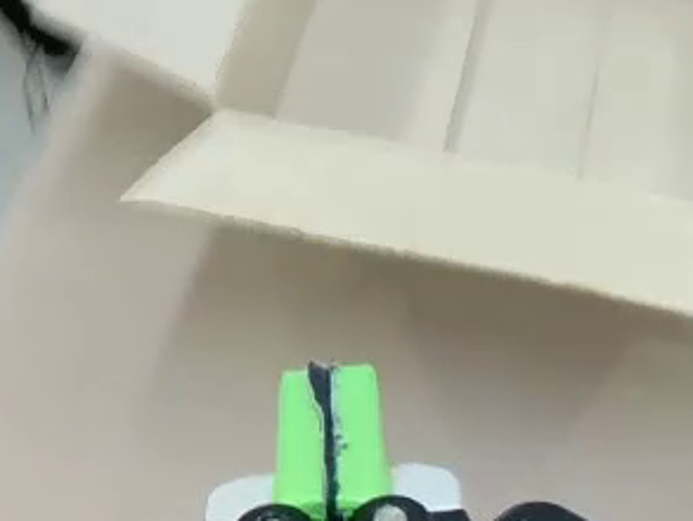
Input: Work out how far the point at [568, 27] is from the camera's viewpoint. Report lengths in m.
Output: 0.594 metres
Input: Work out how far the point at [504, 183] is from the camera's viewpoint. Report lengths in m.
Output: 0.439 metres
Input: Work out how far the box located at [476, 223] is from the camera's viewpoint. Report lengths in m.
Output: 0.386 metres
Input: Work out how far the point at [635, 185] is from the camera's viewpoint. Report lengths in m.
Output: 0.550 metres
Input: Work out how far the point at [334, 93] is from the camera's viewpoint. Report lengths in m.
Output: 0.590 metres
